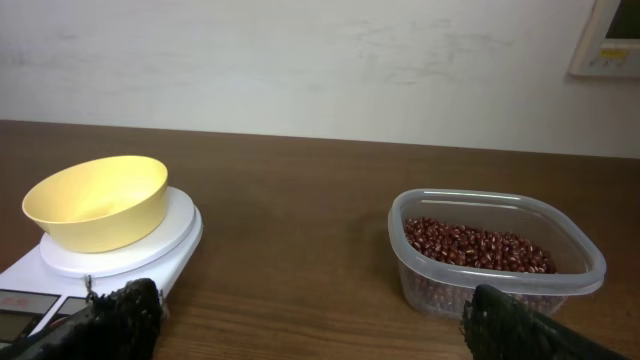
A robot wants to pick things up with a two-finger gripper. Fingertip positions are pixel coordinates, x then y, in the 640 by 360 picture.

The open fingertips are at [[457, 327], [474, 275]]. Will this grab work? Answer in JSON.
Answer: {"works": true}

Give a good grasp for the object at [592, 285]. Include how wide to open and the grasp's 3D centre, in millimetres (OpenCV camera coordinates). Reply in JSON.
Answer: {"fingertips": [[485, 289], [489, 316]], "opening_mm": 27, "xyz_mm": [130, 94, 247]}

